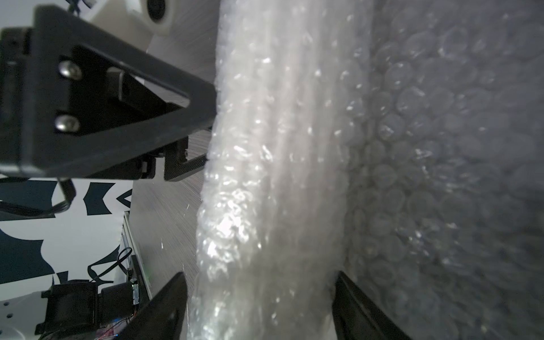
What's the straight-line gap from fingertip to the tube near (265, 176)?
The gap is 5.4 cm.
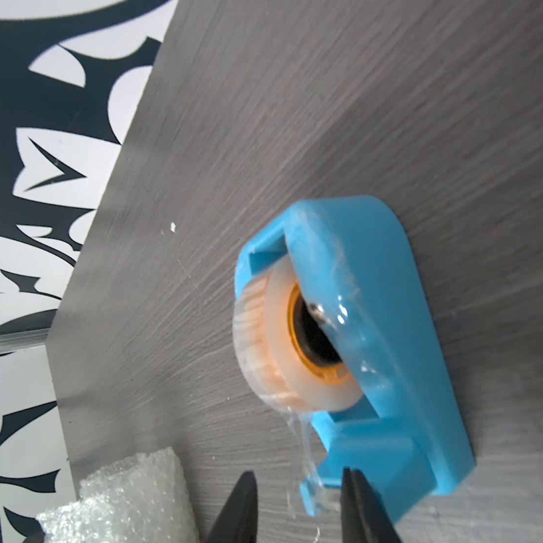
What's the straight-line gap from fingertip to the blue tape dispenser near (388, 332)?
The gap is 4.7 cm.
